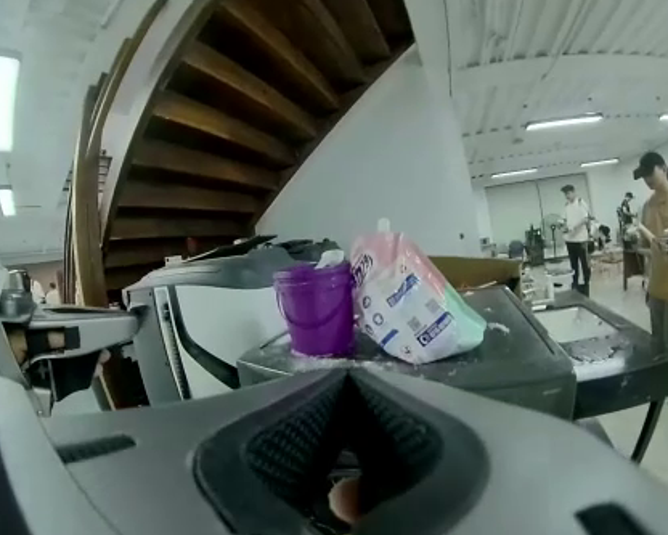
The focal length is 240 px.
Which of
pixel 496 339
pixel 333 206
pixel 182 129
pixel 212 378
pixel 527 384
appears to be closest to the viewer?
pixel 527 384

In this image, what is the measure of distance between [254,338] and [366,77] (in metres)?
1.828

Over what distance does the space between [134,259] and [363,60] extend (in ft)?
7.098

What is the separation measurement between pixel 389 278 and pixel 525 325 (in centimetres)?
28.3

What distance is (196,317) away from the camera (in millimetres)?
692

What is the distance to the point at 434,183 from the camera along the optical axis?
154.3 centimetres

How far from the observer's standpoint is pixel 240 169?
1.587 meters

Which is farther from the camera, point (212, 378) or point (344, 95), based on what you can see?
point (344, 95)

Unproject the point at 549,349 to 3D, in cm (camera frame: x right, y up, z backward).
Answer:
(32.1, -13.0, -27.8)

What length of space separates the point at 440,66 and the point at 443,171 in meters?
0.870

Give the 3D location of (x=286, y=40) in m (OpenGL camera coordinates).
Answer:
(-0.277, 1.201, -0.985)

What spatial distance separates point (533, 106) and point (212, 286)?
3813 millimetres

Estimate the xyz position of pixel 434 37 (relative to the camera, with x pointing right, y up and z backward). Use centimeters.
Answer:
(63.3, 149.7, -111.1)

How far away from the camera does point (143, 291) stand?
74.5 cm

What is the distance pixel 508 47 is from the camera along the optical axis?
1291mm

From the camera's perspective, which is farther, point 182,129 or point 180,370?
point 182,129

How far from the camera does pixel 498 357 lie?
30.6cm

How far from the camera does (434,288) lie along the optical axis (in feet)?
1.215

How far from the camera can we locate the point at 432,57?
1.298 m

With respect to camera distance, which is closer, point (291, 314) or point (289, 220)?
point (291, 314)

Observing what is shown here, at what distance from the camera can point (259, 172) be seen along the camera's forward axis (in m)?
1.759

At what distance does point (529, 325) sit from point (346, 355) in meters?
0.351

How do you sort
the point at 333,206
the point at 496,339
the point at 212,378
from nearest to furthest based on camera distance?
the point at 496,339 → the point at 212,378 → the point at 333,206
